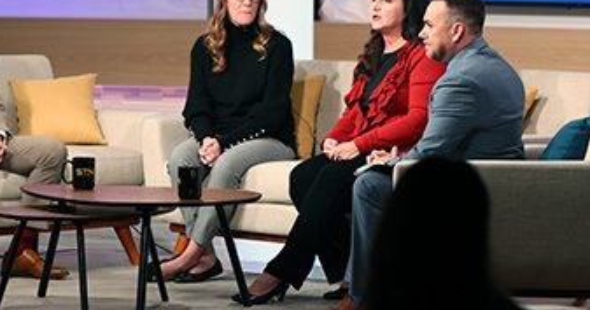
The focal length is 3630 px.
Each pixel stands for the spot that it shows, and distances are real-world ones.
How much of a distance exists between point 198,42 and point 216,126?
331 millimetres

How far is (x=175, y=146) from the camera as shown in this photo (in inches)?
531

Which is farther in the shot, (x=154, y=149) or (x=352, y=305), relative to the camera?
(x=154, y=149)

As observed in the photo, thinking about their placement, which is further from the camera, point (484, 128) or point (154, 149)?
point (154, 149)

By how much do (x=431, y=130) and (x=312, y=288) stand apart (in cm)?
203

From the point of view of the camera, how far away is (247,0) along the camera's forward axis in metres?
12.8

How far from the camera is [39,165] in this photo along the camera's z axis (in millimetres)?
12826

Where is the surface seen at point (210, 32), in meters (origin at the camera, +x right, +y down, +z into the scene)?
(-0.30, -0.44, 13.06)

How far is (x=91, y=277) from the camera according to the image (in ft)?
42.7

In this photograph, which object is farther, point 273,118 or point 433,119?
point 273,118

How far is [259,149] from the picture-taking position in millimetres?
12701

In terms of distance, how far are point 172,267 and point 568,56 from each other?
3.10 meters

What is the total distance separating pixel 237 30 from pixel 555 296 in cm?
250

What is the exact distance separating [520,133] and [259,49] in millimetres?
2015

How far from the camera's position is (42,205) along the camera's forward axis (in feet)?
39.9

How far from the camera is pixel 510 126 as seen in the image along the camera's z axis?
36.2ft

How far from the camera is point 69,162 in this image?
13012 mm

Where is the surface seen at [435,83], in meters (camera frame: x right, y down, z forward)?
(0.45, -0.23, 11.69)

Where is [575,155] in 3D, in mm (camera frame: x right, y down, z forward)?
(876, 0, 11390)

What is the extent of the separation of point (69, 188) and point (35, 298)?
0.38 m

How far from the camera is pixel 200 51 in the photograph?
13.2m
